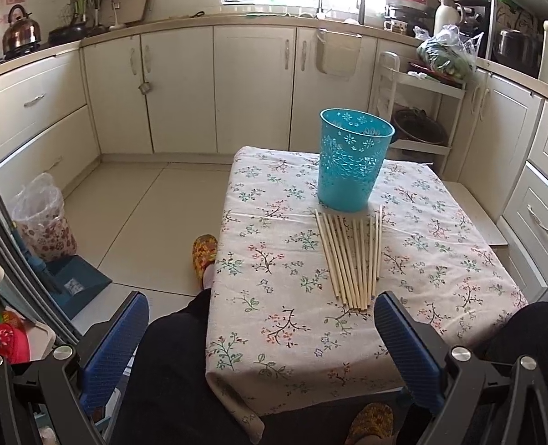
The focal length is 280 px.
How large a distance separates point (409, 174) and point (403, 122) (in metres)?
0.647

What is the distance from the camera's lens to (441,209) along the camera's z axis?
1.717ft

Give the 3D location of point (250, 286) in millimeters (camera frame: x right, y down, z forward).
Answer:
(-30, 84, 356)

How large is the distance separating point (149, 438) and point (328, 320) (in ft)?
0.801

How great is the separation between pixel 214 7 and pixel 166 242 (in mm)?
1453

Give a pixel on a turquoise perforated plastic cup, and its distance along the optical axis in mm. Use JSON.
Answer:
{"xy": [352, 160], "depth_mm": 428}

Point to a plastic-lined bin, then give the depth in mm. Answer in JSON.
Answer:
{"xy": [43, 224], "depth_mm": 721}

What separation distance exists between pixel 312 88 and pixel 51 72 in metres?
1.260

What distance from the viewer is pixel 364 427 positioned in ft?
1.530

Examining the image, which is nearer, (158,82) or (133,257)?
(133,257)

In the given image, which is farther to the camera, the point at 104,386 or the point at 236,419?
the point at 236,419

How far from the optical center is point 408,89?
109.2cm

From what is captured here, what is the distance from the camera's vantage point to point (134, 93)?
46.87 inches

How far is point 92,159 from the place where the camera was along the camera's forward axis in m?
1.343

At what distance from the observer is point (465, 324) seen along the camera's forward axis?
30.4 cm

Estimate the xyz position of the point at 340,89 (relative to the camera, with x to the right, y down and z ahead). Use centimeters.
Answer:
(31.6, -61.2, 117.1)

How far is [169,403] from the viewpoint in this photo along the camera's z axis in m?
0.235

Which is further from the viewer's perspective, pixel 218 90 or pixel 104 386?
pixel 218 90

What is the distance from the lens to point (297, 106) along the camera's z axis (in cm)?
123.8
